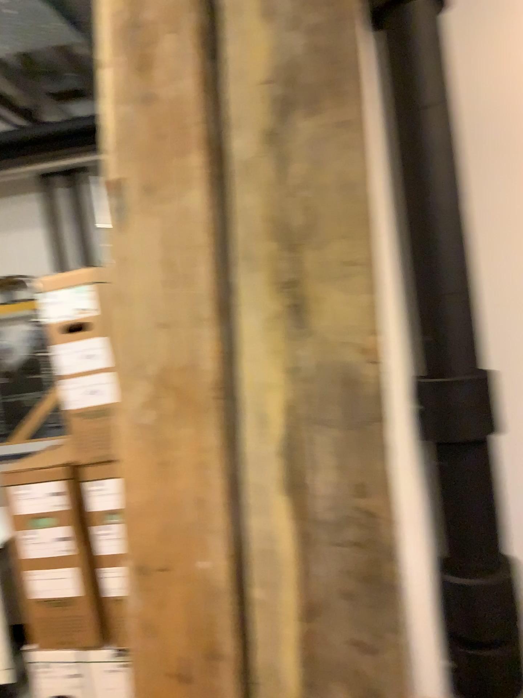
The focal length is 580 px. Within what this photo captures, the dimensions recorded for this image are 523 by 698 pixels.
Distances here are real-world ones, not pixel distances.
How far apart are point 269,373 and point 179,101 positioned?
1.94ft

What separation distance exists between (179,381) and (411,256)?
56 cm

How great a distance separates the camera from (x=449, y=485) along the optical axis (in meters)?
1.53

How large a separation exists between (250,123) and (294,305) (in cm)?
36

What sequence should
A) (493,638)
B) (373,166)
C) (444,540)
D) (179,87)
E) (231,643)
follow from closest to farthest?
(373,166)
(231,643)
(179,87)
(444,540)
(493,638)

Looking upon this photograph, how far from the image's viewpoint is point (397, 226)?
1.14m

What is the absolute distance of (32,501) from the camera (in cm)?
187

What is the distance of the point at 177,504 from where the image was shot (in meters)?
1.18

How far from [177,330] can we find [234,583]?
505 mm

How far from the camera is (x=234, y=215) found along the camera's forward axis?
1108 mm

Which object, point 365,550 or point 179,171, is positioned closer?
point 365,550

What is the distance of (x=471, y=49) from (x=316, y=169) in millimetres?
723

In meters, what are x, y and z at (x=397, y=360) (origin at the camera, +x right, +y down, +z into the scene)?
(0.25, 0.03, 1.07)

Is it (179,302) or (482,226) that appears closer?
(179,302)

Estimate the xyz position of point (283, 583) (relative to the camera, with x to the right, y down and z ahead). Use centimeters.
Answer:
(4, 43, 104)

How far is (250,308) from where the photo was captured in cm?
107

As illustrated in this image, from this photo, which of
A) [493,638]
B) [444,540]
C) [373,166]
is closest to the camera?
[373,166]

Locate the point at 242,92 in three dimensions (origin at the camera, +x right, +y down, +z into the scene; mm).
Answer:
(-34, -474, 1105)

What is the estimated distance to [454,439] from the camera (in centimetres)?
134

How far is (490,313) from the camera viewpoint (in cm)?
151

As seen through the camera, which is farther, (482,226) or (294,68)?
(482,226)

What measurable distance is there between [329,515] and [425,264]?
1.87 ft

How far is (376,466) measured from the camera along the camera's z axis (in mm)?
1001
